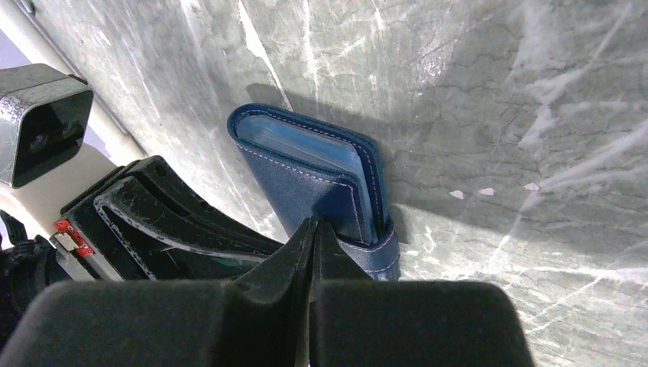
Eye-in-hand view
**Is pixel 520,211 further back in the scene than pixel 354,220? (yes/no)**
No.

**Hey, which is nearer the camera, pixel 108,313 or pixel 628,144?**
Pixel 108,313.

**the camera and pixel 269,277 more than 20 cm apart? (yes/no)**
No.

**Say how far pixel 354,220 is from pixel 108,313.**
11.2 cm.

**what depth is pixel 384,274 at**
15.7 cm.

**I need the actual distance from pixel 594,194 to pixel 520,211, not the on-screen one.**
2.1 cm.

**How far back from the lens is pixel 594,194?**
7.8 cm.

